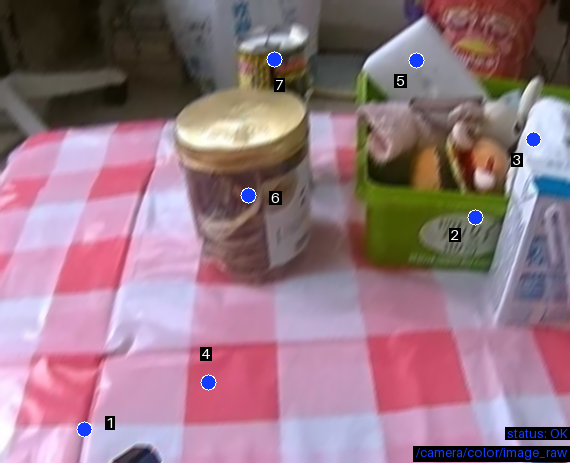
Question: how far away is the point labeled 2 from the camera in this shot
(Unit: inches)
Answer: Around 14 inches.

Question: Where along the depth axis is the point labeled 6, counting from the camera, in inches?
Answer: Around 13 inches.

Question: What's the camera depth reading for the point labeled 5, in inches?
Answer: Around 18 inches.

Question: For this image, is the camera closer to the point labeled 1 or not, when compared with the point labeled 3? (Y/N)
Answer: Y.

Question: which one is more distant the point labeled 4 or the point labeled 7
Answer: The point labeled 7.

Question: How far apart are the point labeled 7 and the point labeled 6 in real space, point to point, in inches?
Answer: Around 4 inches.

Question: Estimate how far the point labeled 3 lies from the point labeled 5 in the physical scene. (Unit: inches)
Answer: Around 5 inches.

